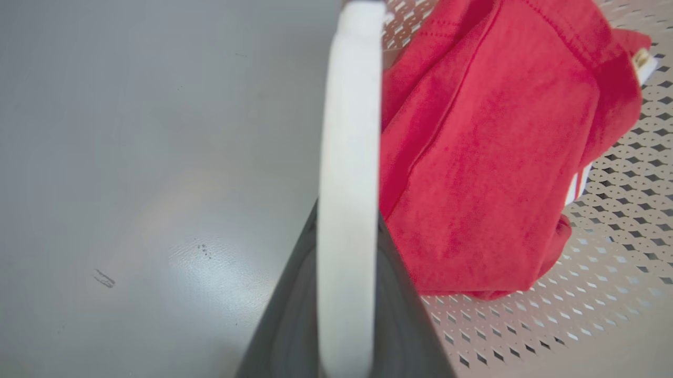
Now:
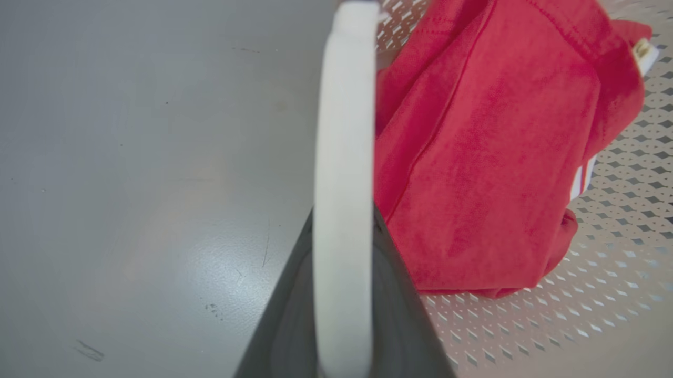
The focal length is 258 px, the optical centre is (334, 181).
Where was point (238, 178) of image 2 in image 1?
[221, 162]
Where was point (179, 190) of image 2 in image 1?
[176, 170]
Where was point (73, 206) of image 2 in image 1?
[95, 180]
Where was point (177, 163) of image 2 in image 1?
[175, 150]
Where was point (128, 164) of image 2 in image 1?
[139, 149]
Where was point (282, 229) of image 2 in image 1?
[254, 201]
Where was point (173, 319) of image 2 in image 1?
[168, 272]
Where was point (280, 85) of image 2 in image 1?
[253, 94]
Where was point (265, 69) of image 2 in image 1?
[242, 82]
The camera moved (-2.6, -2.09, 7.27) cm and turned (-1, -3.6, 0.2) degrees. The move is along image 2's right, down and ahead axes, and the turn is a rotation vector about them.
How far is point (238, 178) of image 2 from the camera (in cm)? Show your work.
Same point in image 1: (221, 162)
Lens distortion: small
Corrected for the turn = (221, 162) rotated by (1, 3.6, -0.2) degrees = (240, 158)
Shift in y = 158 - 178 = -20 px
Pixels from centre = 158 - 181 = -23 px
Depth = (focal length * move down - pixels from centre * move ahead) / shift = (258 * (-2.09) - (-23) * 7.27) / (-20) = (-539.22 - (-167.21)) / (-20) = -372.01 / (-20) = 18.6 cm
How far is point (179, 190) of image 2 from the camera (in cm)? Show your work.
Same point in image 1: (176, 170)
Lens distortion: small
Corrected for the turn = (176, 170) rotated by (1, 3.6, -0.2) degrees = (197, 166)
Shift in y = 166 - 190 = -24 px
Pixels from centre = 166 - 181 = -15 px
Depth = (focal length * move down - pixels from centre * move ahead) / shift = (258 * (-2.09) - (-15) * 7.27) / (-24) = (-539.22 - (-109.05)) / (-24) = -430.17 / (-24) = 17.9 cm
